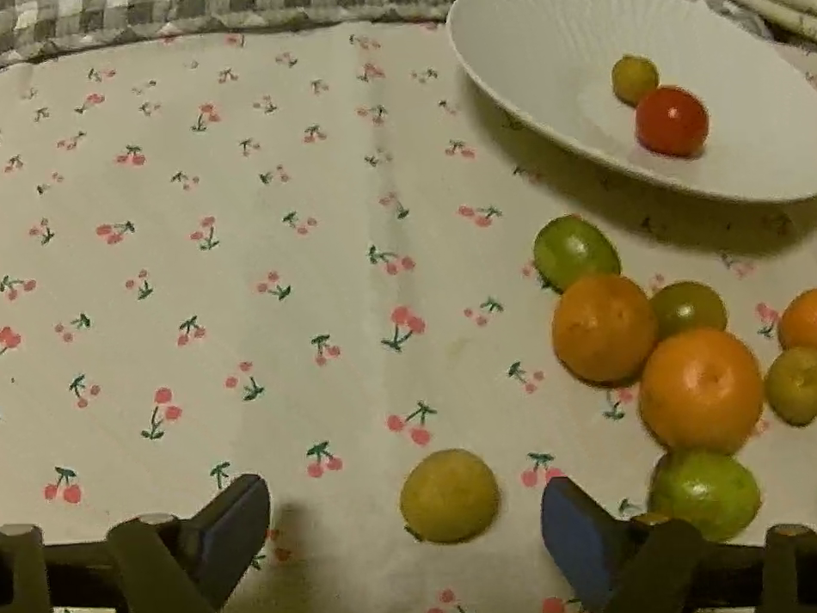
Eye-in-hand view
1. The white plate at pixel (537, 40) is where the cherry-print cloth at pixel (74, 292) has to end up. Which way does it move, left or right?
right
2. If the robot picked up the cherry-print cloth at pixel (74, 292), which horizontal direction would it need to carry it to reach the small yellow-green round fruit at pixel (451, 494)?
right
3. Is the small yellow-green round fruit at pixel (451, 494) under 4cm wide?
yes
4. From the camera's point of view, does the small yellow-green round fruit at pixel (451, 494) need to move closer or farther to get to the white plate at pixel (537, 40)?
farther
